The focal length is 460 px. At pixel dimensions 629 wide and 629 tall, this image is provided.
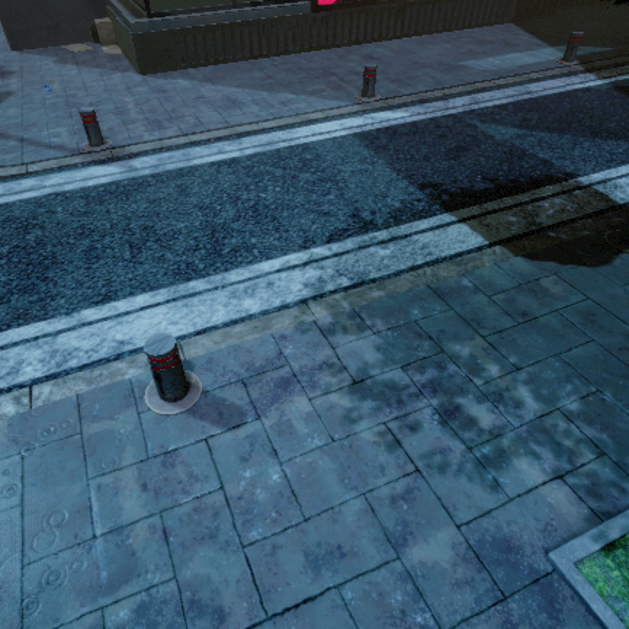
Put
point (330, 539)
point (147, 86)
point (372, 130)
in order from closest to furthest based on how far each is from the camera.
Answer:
point (330, 539), point (372, 130), point (147, 86)

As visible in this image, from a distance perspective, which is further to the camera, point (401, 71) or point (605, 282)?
point (401, 71)

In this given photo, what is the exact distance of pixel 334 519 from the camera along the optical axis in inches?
115

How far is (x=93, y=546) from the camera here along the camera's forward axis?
275cm

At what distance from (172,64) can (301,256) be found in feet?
25.7

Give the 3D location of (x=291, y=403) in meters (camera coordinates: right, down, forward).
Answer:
(-0.19, 0.69, 3.59)

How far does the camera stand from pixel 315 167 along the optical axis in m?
6.79

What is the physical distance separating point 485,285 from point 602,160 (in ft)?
12.6

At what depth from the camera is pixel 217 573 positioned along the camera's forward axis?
267 cm

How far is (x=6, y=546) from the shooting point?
272 cm

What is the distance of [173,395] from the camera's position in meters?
3.50

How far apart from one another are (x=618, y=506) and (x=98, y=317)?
172 inches

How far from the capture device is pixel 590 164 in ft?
22.5

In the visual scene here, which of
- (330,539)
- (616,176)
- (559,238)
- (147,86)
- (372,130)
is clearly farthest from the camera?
(147,86)

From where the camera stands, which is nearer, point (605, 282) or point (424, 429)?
point (424, 429)

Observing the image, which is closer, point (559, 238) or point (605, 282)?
point (605, 282)

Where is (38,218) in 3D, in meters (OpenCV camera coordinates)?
(-3.53, -1.22, 5.69)

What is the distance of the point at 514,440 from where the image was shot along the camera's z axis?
3400 mm

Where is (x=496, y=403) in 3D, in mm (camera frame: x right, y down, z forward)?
(1366, 677, 3644)

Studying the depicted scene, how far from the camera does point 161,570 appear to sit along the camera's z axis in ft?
8.75

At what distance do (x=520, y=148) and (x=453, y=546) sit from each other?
20.8ft

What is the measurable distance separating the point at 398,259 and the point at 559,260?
164cm

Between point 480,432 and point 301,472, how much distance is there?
52.4 inches
